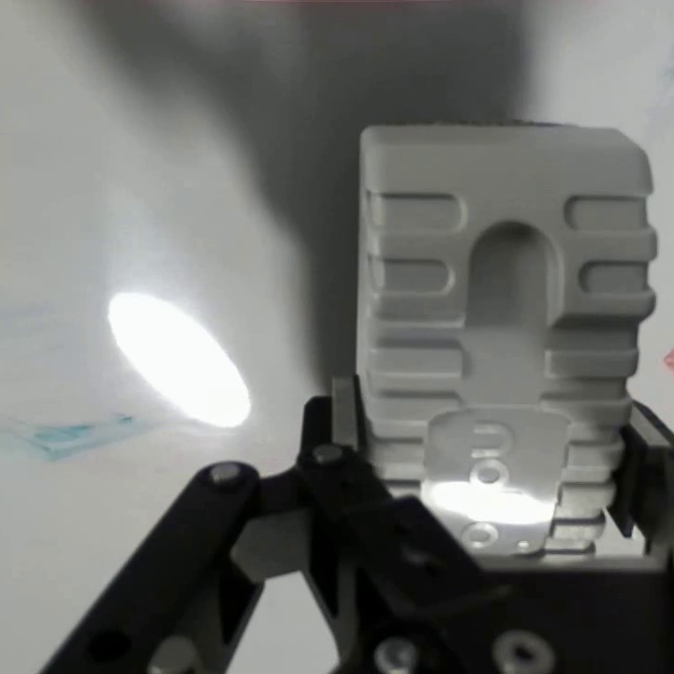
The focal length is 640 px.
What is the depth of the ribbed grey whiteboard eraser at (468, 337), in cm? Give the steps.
Actual size ≈ 5.7 cm
Opposite edges: (359, 336), (637, 341)
Size in the image = √((637 - 359)² + (341 - 336)²) = 278 px
Depth = focal length · actual size / size in the image = 640 · 5.7 / 278 = 13.1 cm
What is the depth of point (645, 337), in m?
0.263
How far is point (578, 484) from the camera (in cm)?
14.4
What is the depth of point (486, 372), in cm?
13.3
